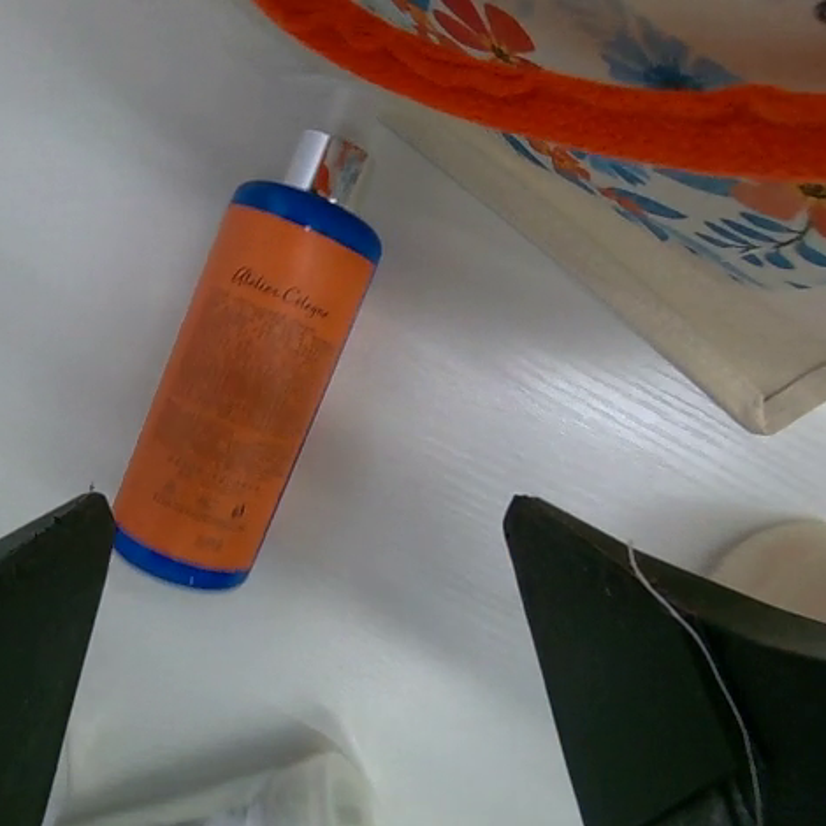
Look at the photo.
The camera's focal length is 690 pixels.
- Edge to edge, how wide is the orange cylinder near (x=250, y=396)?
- roughly 5.4 cm
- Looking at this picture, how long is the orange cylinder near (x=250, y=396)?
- around 15.7 cm
